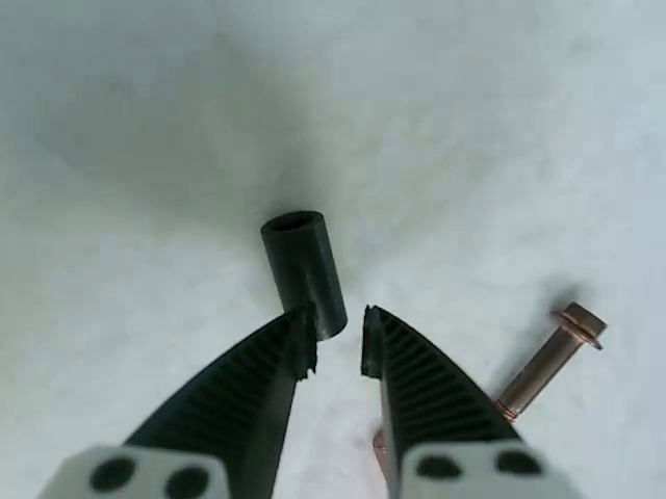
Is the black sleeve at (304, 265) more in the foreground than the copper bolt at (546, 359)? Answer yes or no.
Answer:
yes
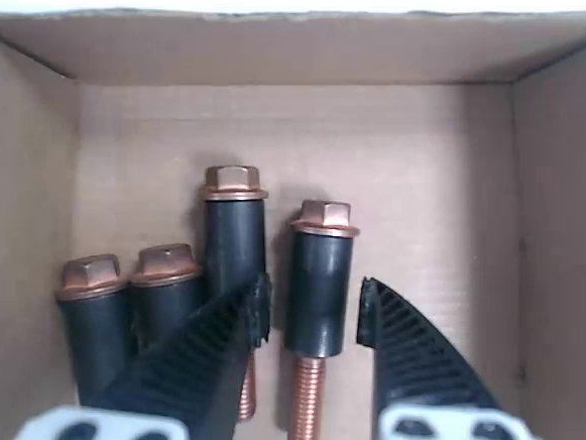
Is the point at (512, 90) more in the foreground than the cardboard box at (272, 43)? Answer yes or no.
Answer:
no
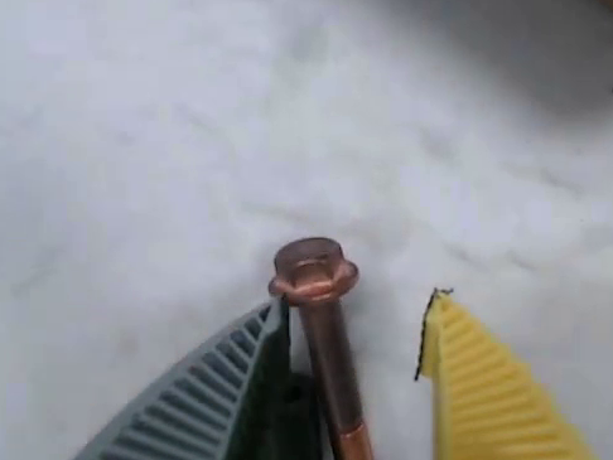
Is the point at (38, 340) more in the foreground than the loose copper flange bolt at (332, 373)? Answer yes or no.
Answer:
no
